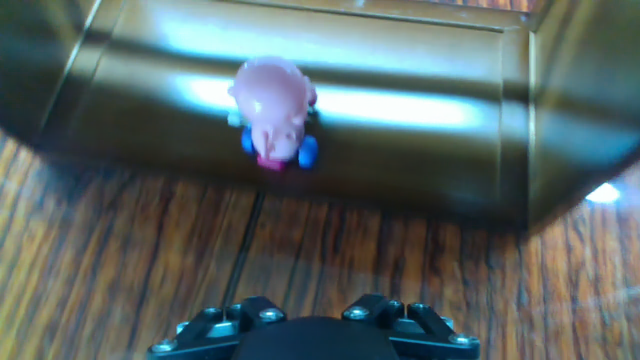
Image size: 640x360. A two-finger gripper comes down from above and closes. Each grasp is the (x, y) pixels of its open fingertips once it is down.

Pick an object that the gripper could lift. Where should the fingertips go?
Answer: [[229, 72], [320, 138]]

